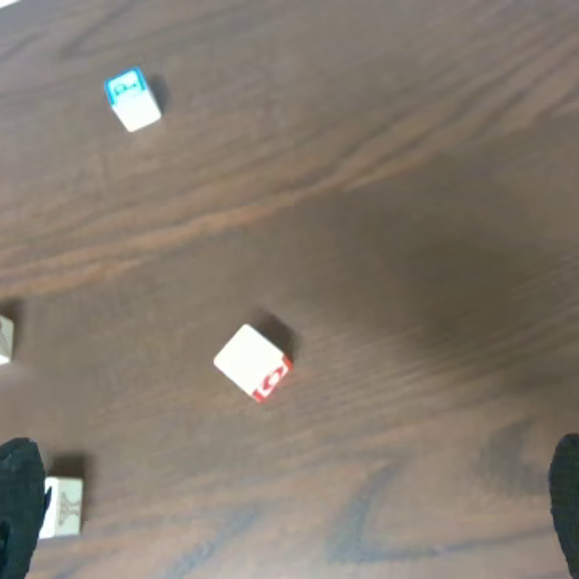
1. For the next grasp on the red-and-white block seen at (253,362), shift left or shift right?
left
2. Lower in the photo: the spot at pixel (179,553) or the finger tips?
the spot at pixel (179,553)
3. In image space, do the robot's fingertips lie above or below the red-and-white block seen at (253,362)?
below
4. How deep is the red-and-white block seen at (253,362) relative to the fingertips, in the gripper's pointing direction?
0.182m
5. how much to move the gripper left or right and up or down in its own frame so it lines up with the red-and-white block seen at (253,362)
0.022m to the left / 0.092m down
